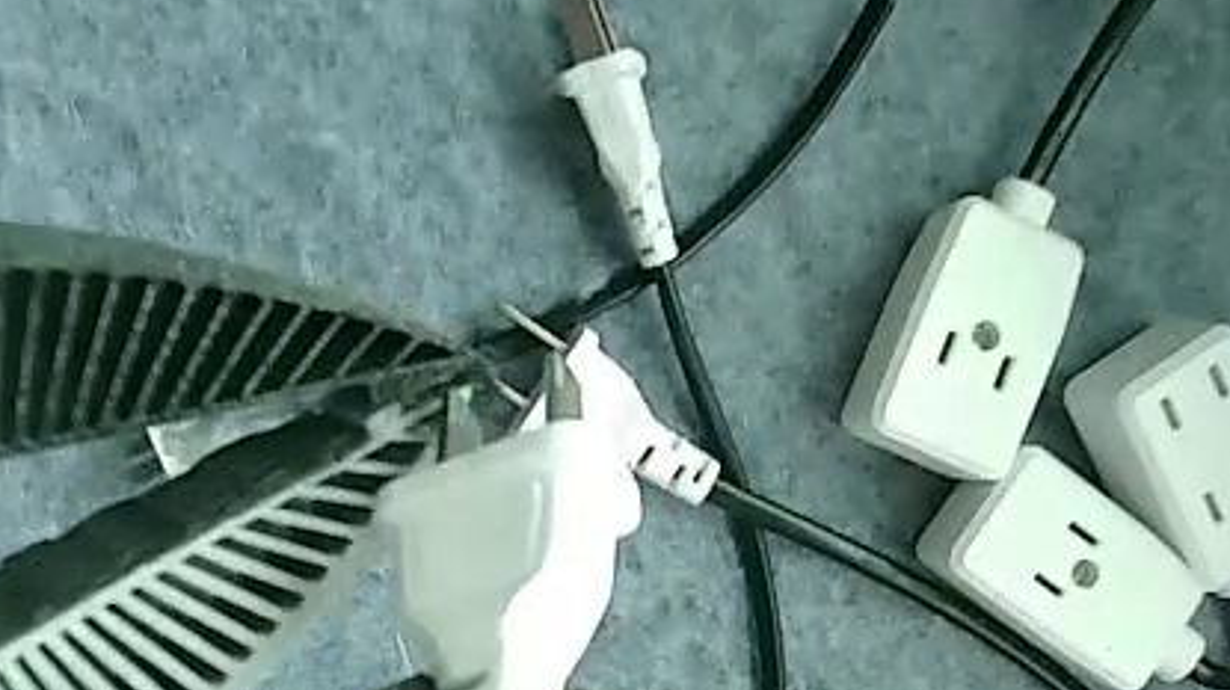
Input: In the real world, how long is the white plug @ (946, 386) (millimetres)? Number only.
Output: 57
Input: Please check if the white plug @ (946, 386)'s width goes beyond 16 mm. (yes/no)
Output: yes
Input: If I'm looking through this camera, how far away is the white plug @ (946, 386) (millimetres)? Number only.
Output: 248
